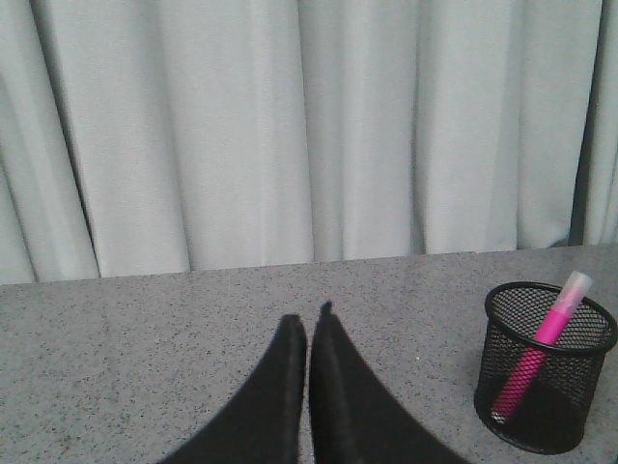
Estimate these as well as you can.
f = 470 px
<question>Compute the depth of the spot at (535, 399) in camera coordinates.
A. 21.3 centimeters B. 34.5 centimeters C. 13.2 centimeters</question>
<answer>B. 34.5 centimeters</answer>
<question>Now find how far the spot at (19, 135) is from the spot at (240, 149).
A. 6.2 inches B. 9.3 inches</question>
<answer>B. 9.3 inches</answer>
